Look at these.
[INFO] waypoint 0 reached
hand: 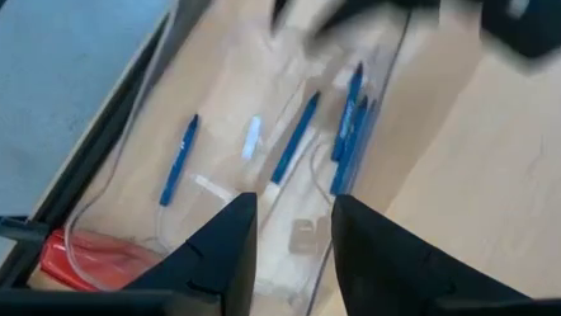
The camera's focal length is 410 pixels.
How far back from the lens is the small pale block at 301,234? 35.0 cm
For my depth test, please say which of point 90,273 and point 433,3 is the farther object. point 90,273
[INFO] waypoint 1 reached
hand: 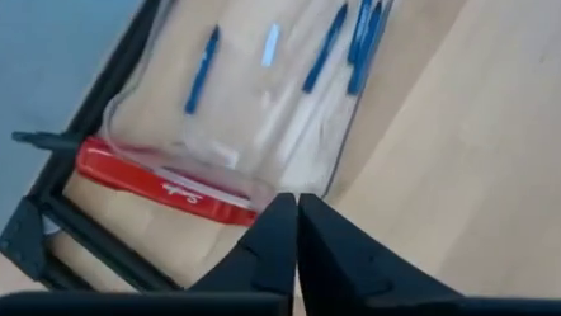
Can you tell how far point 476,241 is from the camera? 34.1 cm
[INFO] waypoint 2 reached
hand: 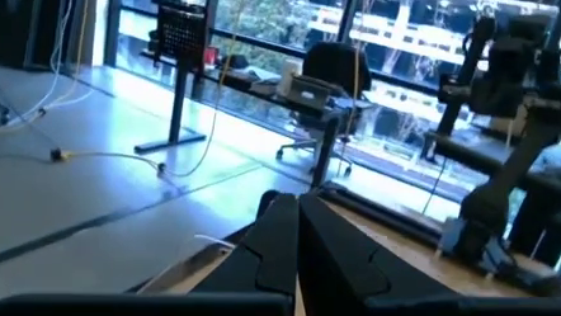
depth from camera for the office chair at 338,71 313.3 cm
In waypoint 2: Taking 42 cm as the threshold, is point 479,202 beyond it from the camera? yes
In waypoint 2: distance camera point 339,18 376.2 cm
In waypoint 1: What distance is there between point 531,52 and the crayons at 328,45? 16.6 cm
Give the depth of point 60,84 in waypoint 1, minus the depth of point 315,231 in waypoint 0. 100.4 cm
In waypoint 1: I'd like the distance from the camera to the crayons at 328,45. 37.1 cm
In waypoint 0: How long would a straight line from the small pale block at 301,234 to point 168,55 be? 20.9 cm
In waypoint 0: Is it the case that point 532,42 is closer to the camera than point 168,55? yes
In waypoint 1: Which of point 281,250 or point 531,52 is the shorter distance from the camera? point 281,250
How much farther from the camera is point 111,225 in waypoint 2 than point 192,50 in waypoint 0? 186.5 cm
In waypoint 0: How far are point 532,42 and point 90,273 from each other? 32.8 cm
